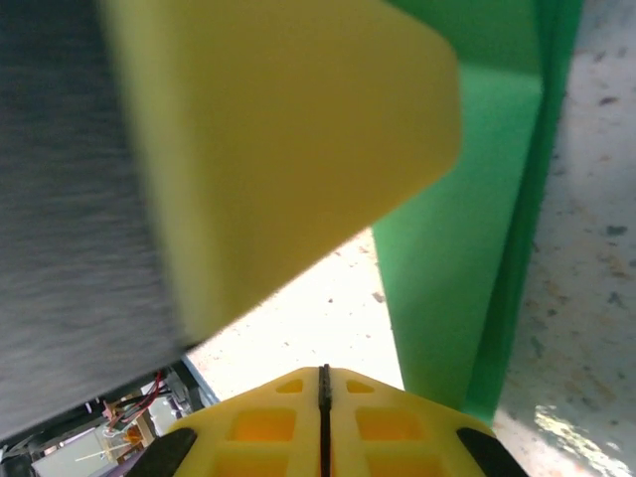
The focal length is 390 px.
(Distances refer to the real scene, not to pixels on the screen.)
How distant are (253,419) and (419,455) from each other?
0.03 metres

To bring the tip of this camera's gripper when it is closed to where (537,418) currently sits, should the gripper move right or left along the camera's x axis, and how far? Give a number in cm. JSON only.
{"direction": "right", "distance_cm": 4.5}

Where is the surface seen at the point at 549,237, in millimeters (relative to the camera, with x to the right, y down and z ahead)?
(40, -1, 67)

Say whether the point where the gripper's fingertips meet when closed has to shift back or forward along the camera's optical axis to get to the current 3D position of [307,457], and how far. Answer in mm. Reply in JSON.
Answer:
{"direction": "back", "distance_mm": 38}

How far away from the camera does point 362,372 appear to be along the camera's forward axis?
0.419 ft

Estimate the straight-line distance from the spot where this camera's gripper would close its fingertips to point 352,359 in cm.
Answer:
3.8

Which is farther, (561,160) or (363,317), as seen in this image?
(363,317)

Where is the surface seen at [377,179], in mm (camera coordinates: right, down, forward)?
(6, -6, 40)

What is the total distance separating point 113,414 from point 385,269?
0.40 metres

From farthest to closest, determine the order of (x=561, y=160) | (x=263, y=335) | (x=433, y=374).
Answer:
(x=263, y=335)
(x=433, y=374)
(x=561, y=160)

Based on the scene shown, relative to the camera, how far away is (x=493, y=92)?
61 mm

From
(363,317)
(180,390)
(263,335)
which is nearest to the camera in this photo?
(363,317)

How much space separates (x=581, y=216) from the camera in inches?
2.42

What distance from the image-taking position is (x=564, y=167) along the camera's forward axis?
0.200 feet

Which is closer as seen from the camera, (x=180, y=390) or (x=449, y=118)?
(x=449, y=118)

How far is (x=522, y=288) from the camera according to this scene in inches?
2.90

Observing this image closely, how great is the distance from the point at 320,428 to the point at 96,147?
0.178ft

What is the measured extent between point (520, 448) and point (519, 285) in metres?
0.04

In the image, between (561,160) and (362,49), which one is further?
(561,160)

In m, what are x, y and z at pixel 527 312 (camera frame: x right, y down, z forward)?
(0.040, 0.014, 0.075)

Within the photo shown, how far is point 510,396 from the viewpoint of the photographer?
0.09 m

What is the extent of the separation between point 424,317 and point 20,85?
0.253 feet

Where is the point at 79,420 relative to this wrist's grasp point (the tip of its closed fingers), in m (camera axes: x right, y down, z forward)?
(-0.213, 0.123, 0.248)

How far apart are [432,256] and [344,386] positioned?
0.03 meters

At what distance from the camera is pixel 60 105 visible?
28mm

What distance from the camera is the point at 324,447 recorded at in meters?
0.07

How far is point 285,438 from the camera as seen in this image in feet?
0.23
